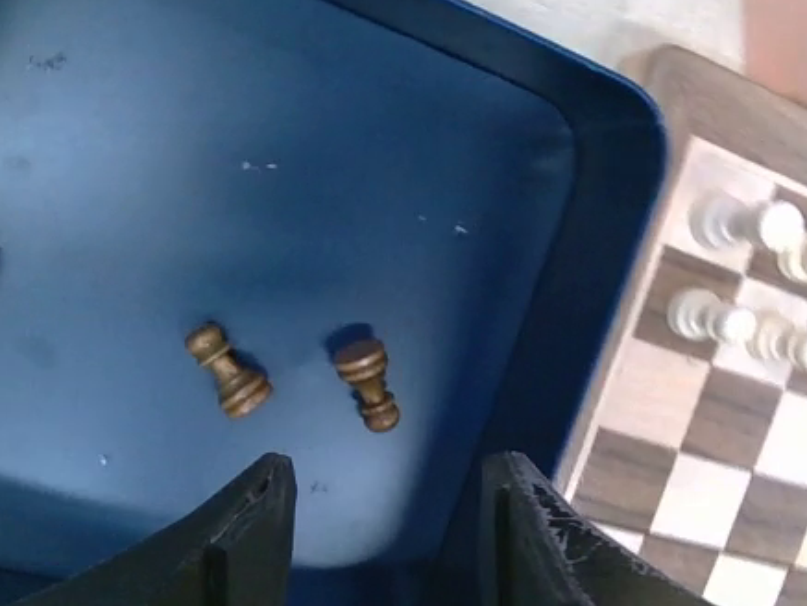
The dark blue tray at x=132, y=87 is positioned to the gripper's left.
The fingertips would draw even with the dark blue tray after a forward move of 11.1 cm.
